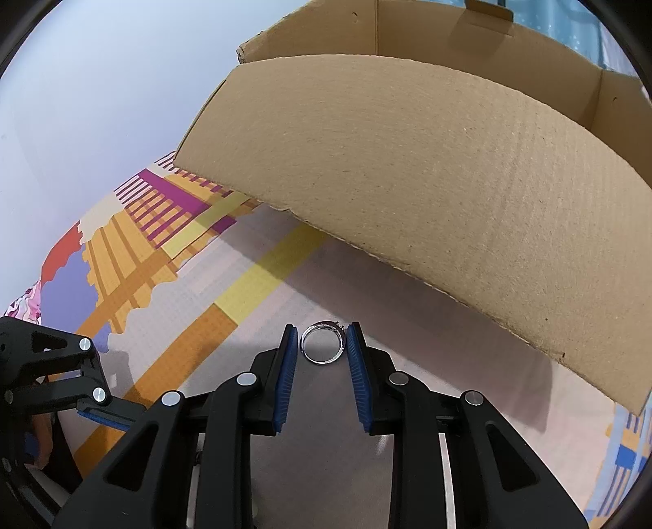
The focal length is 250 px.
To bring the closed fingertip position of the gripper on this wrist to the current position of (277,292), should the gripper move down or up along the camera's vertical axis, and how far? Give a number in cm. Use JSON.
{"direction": "up", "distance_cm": 2.5}

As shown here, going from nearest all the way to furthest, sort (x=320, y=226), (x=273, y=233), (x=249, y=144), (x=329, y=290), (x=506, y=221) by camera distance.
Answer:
(x=506, y=221), (x=320, y=226), (x=249, y=144), (x=329, y=290), (x=273, y=233)

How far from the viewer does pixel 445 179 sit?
6.9 centimetres

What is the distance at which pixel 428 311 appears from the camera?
0.135m

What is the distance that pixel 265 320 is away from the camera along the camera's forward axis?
0.138 m

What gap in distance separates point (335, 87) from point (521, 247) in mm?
99

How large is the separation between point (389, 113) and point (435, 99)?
20 mm

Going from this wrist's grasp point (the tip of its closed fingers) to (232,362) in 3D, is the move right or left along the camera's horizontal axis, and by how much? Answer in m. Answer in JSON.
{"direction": "left", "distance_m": 0.048}

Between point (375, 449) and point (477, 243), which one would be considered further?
point (375, 449)

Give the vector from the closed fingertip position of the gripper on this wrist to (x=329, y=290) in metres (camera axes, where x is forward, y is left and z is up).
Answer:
(0.019, -0.004, 0.026)

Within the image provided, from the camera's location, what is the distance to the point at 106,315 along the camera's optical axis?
0.465 ft

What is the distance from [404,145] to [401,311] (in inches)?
3.59

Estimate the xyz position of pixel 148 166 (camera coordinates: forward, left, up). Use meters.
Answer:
(0.306, 0.274, 0.171)

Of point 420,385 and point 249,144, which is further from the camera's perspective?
point 249,144

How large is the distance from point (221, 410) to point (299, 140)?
0.104m

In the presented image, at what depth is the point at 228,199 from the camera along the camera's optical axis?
8.56 inches

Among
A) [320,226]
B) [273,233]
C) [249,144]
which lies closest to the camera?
[320,226]

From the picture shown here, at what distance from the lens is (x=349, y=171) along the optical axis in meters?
0.084

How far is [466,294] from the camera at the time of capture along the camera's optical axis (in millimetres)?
65

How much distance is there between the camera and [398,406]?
0.228 feet

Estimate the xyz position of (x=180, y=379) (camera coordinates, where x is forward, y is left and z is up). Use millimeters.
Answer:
(116, 78, -59)

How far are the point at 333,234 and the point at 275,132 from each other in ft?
0.197

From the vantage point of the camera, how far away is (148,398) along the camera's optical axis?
107 millimetres

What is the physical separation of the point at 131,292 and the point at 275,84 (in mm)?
177

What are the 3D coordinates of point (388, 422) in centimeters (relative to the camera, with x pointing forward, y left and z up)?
(6.5, -2.1, -4.6)

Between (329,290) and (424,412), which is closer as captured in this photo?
(424,412)

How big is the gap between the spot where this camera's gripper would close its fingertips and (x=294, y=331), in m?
0.022
